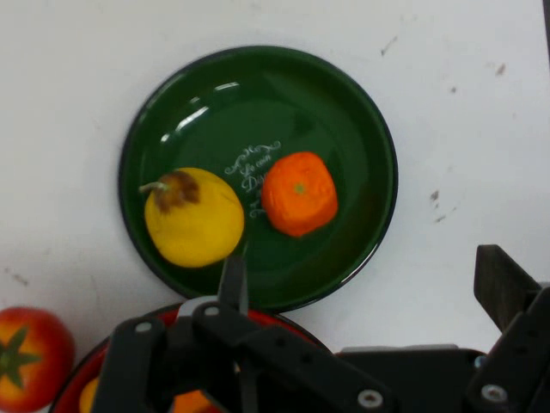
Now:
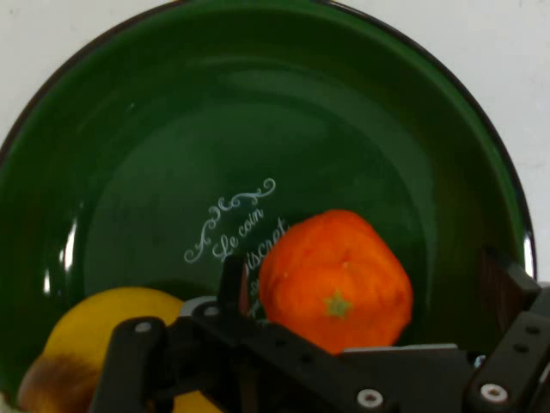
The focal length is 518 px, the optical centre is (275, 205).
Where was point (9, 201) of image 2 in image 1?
[147, 120]
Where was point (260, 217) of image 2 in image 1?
[269, 159]
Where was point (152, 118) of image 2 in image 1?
[224, 98]
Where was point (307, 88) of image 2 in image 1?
[306, 99]
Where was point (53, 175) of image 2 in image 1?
[169, 114]
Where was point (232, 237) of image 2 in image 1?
[252, 166]
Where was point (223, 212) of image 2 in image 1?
[250, 152]
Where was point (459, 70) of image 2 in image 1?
[384, 108]
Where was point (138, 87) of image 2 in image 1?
[221, 81]
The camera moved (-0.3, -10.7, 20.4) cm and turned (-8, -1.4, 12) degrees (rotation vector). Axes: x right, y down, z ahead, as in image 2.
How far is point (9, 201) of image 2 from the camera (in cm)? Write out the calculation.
Match in image 1: (147, 120)
Lens distortion: small
Corrected for the turn = (147, 120) rotated by (8, 1.4, -12) degrees = (134, 73)
Parallax in y = 73 - 201 = -128 px
Pixels from centre = 73 - 205 = -132 px
Depth = (focal length * move down - pixels from centre * move ahead) / parallax = (518 * (-10.7) - (-132) * 20.4) / (-128) = (-5542.6 - (-2692.8)) / (-128) = -2849.8 / (-128) = 22.3 cm
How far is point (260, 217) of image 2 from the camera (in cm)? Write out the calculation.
Match in image 1: (269, 159)
Lens distortion: small
Corrected for the turn = (269, 159) rotated by (8, 1.4, -12) degrees = (264, 86)
Parallax in y = 86 - 217 = -131 px
Pixels from centre = 86 - 205 = -119 px
Depth = (focal length * move down - pixels from centre * move ahead) / parallax = (518 * (-10.7) - (-119) * 20.4) / (-131) = (-5542.6 - (-2427.6)) / (-131) = -3115 / (-131) = 23.8 cm
